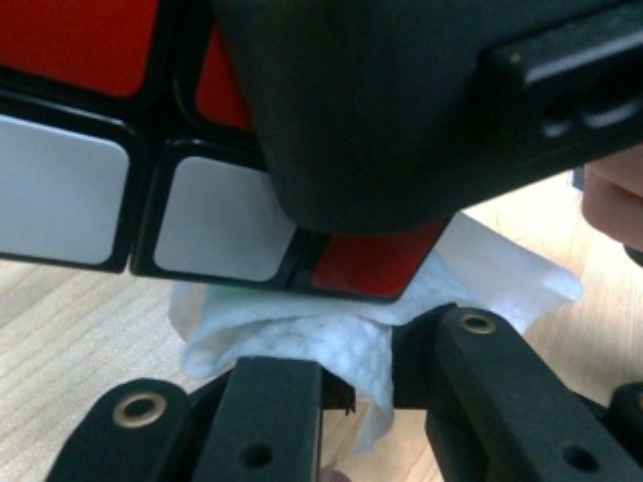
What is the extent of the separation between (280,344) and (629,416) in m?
0.055

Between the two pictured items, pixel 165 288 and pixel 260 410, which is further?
pixel 165 288

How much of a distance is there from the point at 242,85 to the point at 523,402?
58 mm

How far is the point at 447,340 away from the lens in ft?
0.263

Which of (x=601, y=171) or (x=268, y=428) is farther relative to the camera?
(x=601, y=171)

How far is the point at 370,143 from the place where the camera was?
3.1 cm

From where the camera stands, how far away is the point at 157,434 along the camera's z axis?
0.061 metres

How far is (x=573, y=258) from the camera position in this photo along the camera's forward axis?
26.2 centimetres

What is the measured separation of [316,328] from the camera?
82mm

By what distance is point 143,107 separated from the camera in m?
0.032

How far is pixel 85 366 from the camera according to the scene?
0.422 ft

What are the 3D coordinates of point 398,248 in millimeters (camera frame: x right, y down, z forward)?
(9, 1, 49)

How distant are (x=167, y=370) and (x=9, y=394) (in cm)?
4.2

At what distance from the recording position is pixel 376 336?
3.40 inches

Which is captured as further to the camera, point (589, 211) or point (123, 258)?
point (589, 211)

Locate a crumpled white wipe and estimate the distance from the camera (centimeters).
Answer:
(312,332), 8.1 centimeters

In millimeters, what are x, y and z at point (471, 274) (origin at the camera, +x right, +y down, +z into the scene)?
(40, 9, 116)

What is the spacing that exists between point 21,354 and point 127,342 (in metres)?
0.029
